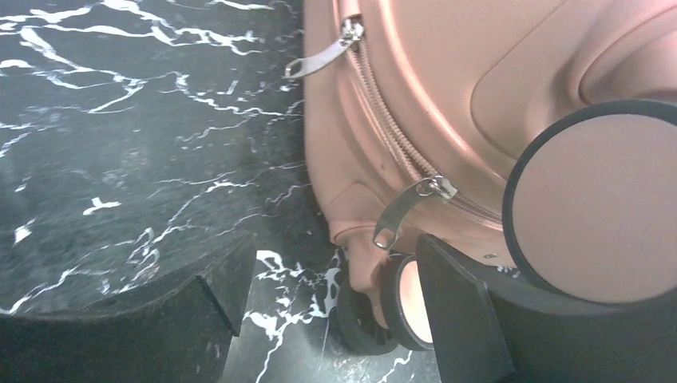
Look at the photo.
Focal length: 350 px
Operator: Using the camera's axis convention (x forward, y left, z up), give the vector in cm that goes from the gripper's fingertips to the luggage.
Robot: -1.9, -4.1, 6.3
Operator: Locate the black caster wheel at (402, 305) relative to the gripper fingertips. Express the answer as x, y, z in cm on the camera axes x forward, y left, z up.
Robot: 3.8, -3.6, -4.1
